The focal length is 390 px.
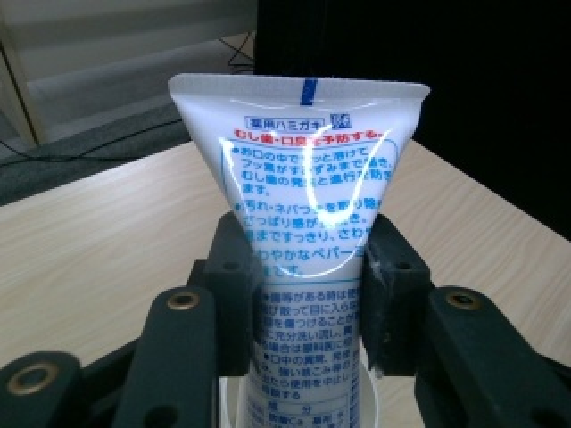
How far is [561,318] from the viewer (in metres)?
0.365

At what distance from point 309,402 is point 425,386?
2.6 centimetres

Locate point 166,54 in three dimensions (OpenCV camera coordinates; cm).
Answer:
(-61.5, -82.7, 196.7)

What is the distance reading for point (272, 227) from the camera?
0.280 feet

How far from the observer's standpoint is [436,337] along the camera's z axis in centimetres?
6.9

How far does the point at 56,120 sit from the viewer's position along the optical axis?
57.97 inches

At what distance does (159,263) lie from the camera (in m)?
0.334

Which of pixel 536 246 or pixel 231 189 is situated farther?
pixel 536 246

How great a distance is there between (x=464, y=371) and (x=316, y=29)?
1.387 m

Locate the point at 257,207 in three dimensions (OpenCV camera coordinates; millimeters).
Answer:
(-6, -1, 85)

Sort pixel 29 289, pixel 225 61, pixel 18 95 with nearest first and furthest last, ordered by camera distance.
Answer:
1. pixel 29 289
2. pixel 18 95
3. pixel 225 61

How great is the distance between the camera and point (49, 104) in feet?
5.023

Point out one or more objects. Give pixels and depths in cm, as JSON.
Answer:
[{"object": "white toothpaste tube", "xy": [300, 179], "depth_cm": 8.5}]

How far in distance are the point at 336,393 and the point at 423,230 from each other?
35.3 centimetres

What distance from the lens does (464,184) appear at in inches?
19.06

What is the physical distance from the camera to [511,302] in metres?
0.368

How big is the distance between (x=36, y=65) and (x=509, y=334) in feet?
5.097
